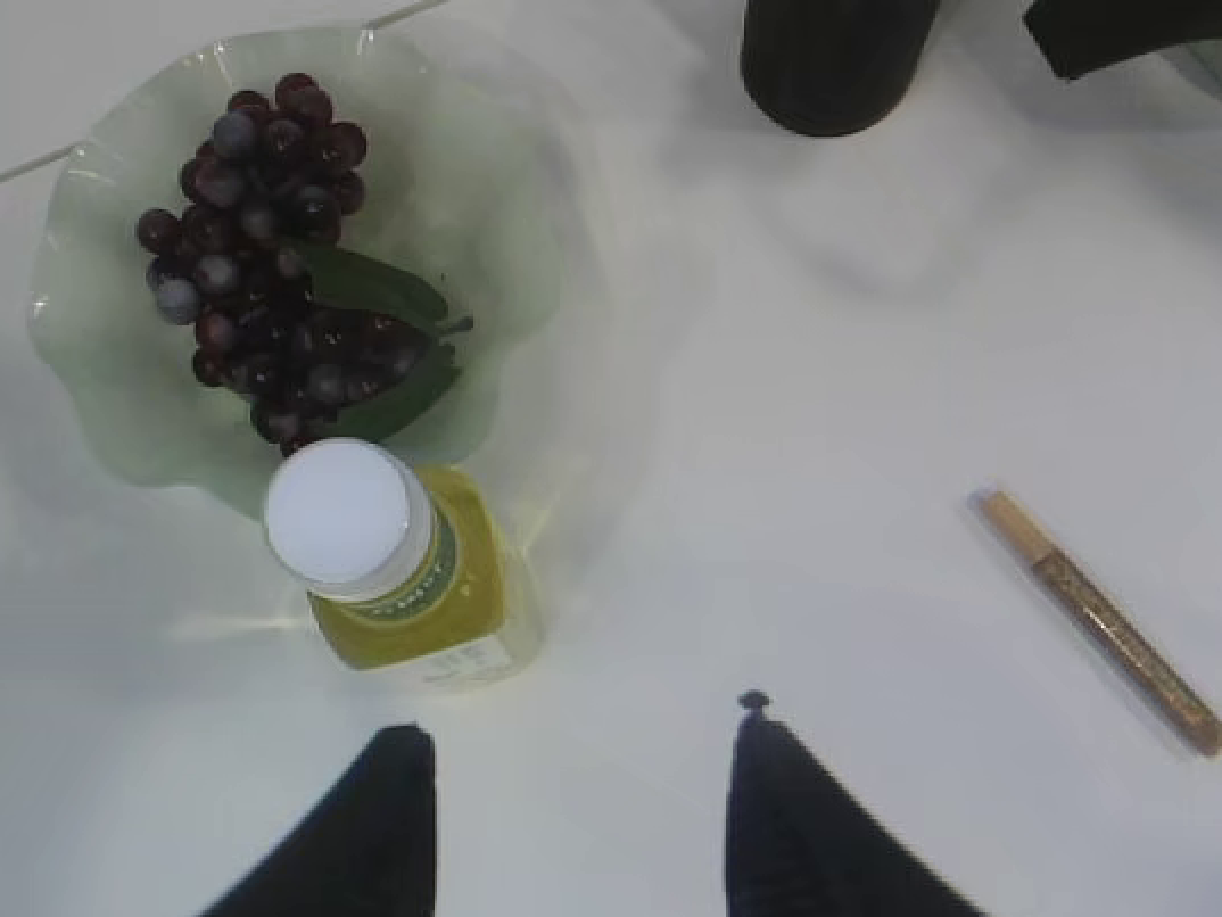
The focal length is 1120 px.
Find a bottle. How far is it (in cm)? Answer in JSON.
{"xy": [394, 547], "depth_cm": 28.0}
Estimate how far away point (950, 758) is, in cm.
45.1
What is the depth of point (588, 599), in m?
0.478
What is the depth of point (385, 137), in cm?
49.9
